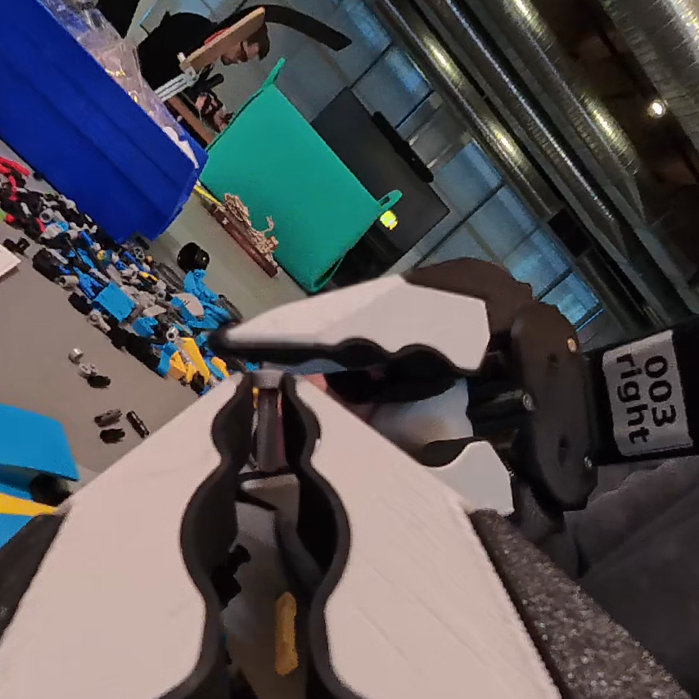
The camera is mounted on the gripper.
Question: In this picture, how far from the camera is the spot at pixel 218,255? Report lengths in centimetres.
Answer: 101.6 cm

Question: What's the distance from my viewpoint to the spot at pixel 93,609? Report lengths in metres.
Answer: 0.072 m

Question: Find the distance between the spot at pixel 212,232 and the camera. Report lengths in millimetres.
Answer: 1156 mm

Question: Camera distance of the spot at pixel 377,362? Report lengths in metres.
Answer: 0.187 m

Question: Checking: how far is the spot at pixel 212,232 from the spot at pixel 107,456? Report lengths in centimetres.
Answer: 89.4 cm

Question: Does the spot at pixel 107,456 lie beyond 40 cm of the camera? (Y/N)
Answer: N

